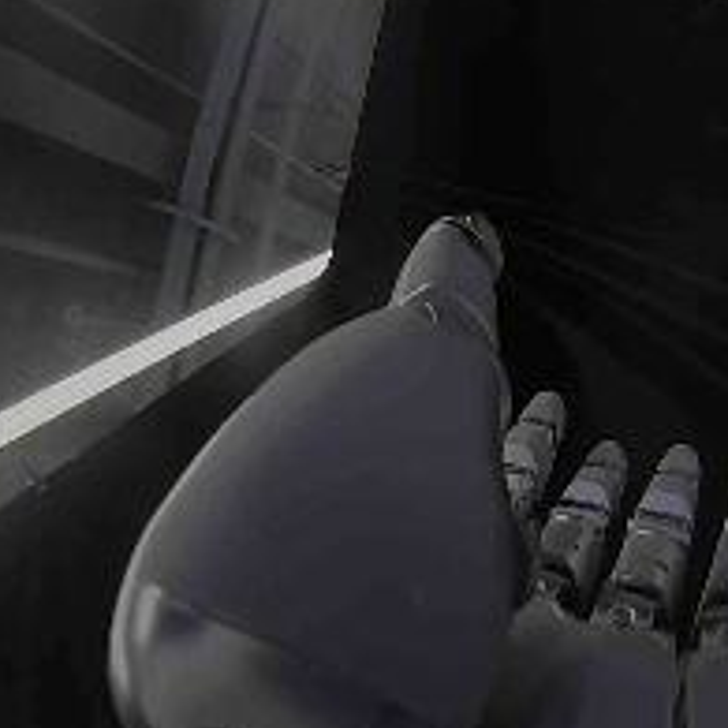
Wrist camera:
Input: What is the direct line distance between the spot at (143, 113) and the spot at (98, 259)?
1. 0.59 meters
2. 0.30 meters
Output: 1. 0.59 meters
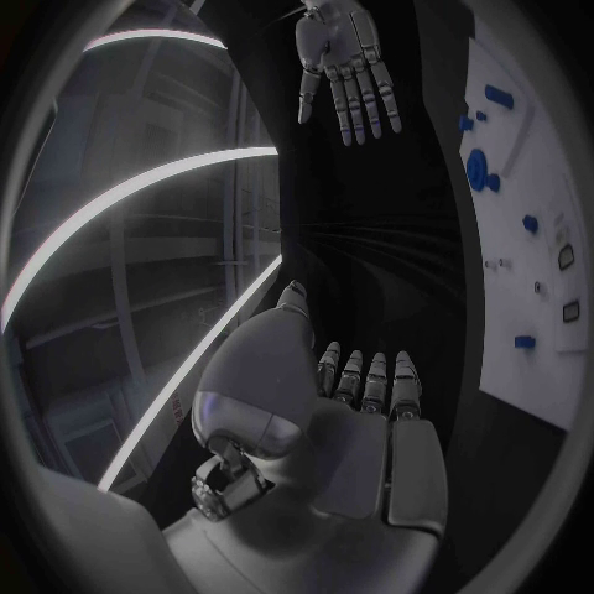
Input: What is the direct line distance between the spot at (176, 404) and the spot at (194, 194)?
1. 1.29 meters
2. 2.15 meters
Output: 2. 2.15 meters
